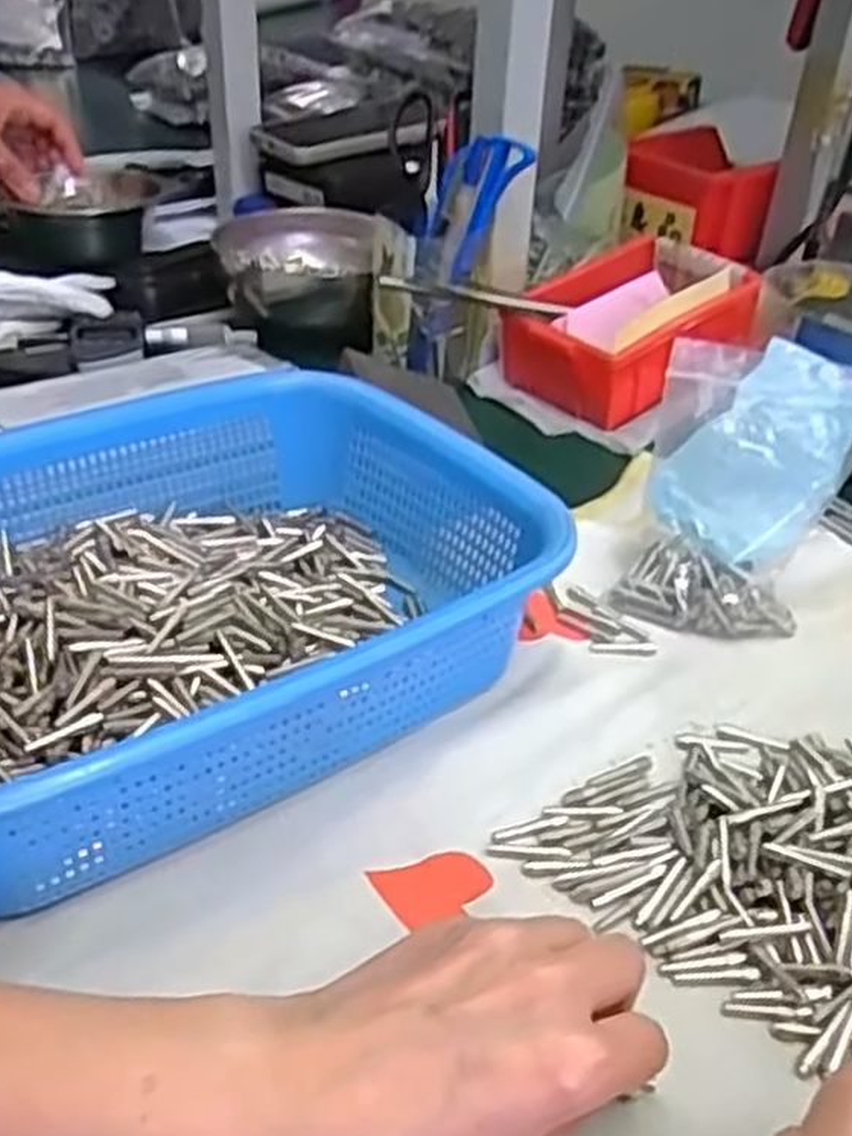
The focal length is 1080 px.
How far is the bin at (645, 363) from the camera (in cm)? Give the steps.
Edge pixels: (526, 393), (719, 261)
Real size: about 14.7 cm
Size in the image = sqrt((719 - 526)^2 + (393 - 261)^2) = 234 px
Distance from the camera = focal length * real size / size in the image = 1080 * 14.7 / 234 = 67.8 cm
